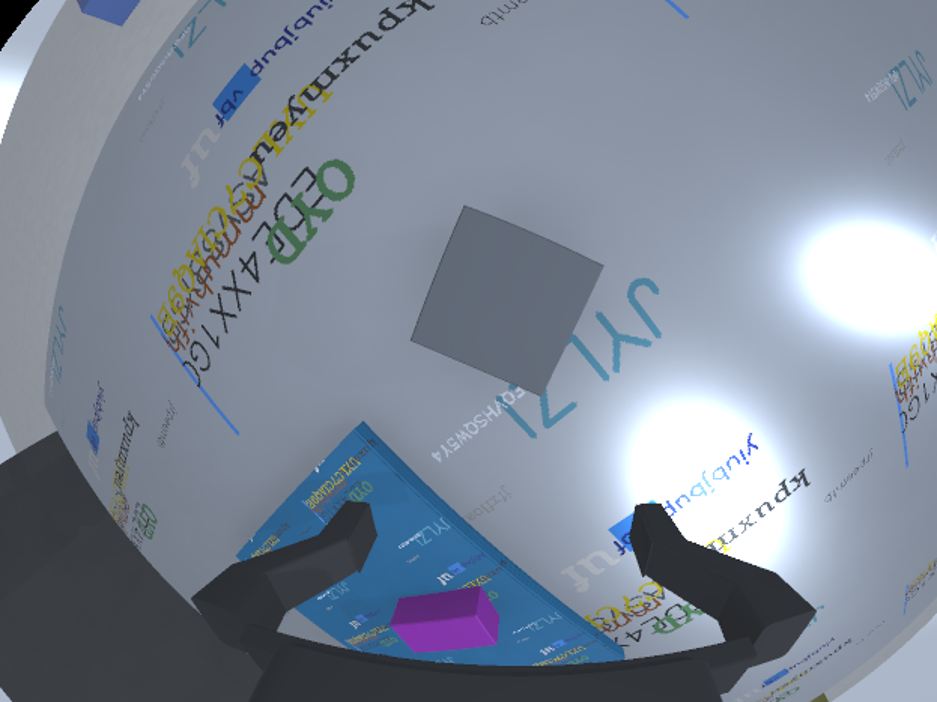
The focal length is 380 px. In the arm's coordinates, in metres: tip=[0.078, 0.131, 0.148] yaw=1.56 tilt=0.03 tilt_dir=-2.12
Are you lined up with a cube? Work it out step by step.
Cube: at (504, 299)
Going straight down, the gripper lands at: (509, 440)
Error right in the picture: about 0.001 m
Error up in the picture: about 0.063 m
Picture right, in the arm's axes = (cos(yaw), sin(yaw)) = (cos(1.56), sin(1.56)) = (0.011, 1.000)
Picture up, in the arm's axes = (-sin(yaw), cos(yaw)) = (-1.000, 0.011)
Move = error right * picture right + error up * picture up = 0.001 * (0.011, 1.000) + 0.063 * (-1.000, 0.011) = (-0.063, 0.002) m
Goal = tip + move = (0.078, 0.131) + (-0.063, 0.002) = (0.015, 0.133) m
Length of the move = sqrt((-0.063)^2 + 0.002^2) = 0.063 m
Lined up (within 0.02 m)? 0.063 >= 0.02, so no
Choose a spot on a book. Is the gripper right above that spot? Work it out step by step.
Book: at (420, 565)
Going straight down, the gripper lands at: (509, 440)
Error right in the picture: about -0.047 m
Error up in the picture: about -0.070 m
Picture right, in the arm's axes = (cos(yaw), sin(yaw)) = (cos(1.56), sin(1.56)) = (0.011, 1.000)
Picture up, in the arm's axes = (-sin(yaw), cos(yaw)) = (-1.000, 0.011)
Move = error right * picture right + error up * picture up = -0.047 * (0.011, 1.000) + (-0.070) * (-1.000, 0.011) = (0.069, -0.048) m
Goal = tip + move = (0.078, 0.131) + (0.069, -0.048) = (0.147, 0.083) m
Length of the move = sqrt(0.069^2 + (-0.048)^2) = 0.084 m
Lined up (within 0.02 m)? 0.084 >= 0.02, so no
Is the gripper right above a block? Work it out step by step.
Block: at (447, 620)
Going straight down, the gripper lands at: (509, 440)
Error right in the picture: about -0.031 m
Error up in the picture: about -0.086 m
Picture right, in the arm's axes = (cos(yaw), sin(yaw)) = (cos(1.56), sin(1.56)) = (0.011, 1.000)
Picture up, in the arm's axes = (-sin(yaw), cos(yaw)) = (-1.000, 0.011)
Move = error right * picture right + error up * picture up = -0.031 * (0.011, 1.000) + (-0.086) * (-1.000, 0.011) = (0.086, -0.032) m
Goal = tip + move = (0.078, 0.131) + (0.086, -0.032) = (0.164, 0.099) m
Length of the move = sqrt(0.086^2 + (-0.032)^2) = 0.092 m
Lined up (within 0.02 m)? 0.092 >= 0.02, so no
